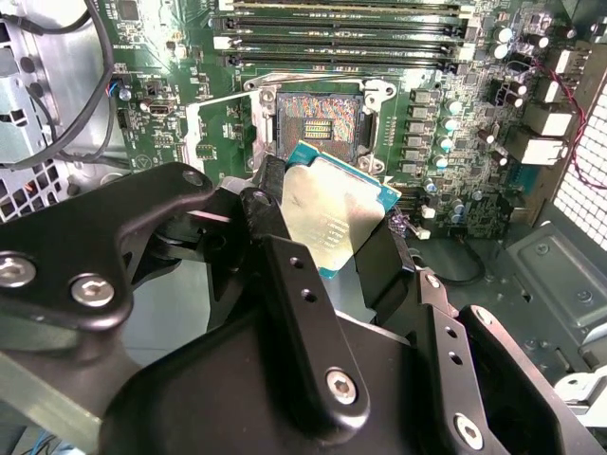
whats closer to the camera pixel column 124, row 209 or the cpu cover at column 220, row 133 Pixel column 124, row 209
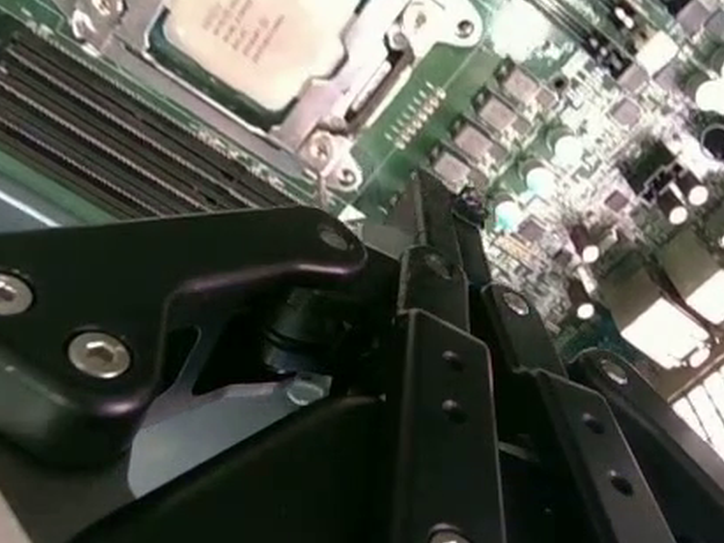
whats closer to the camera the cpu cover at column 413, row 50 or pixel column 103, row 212 The cpu cover at column 413, row 50
